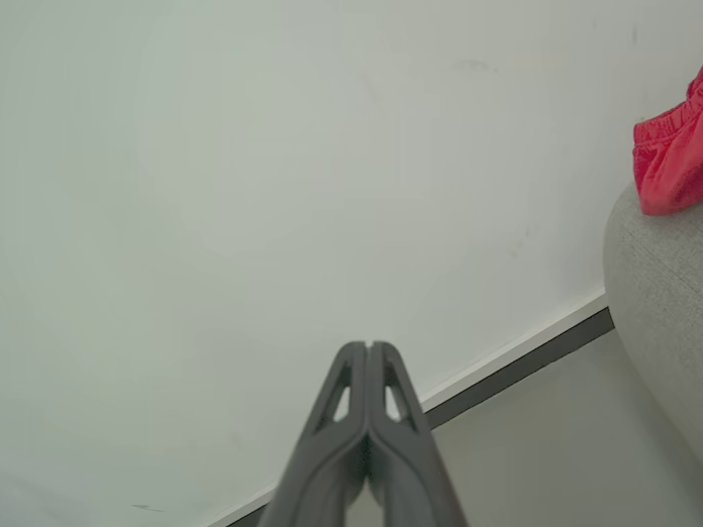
what depth is the spot at (x=371, y=180) at 62.2 cm.
Report the depth value at the spot at (x=194, y=58). 57.1 cm.
Which is nearer to us in this shot, the spot at (x=376, y=204) or the spot at (x=71, y=502)? The spot at (x=376, y=204).
Along the viewing direction, how far away is the spot at (x=221, y=173)? 62.5 cm.
Depth reading at the spot at (x=289, y=171)? 62.1 cm.
What's the spatial distance between the spot at (x=221, y=173) and the spot at (x=71, y=502)? 72.5 cm.
